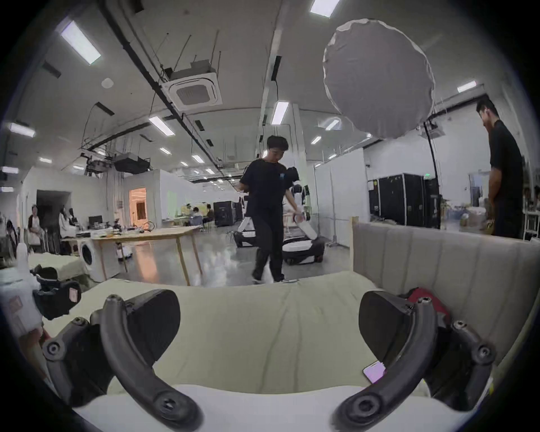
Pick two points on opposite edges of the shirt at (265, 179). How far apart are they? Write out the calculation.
Physical size ≈ 53.5 cm
Edges: (261, 159), (271, 209)
Size in pixels = sqrt((271 - 261)^2 + (209 - 159)^2) = 51 px
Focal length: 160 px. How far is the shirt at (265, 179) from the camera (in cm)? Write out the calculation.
Depth = focal length * physical size / size in pixels = 160 * 53.5 / 51 = 167.8 cm
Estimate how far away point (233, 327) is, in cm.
54.7
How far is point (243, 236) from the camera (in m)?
3.661
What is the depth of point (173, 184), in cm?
707.4
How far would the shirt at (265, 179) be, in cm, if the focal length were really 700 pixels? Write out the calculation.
Depth = focal length * physical size / size in pixels = 700 * 53.5 / 51 = 734.3 cm
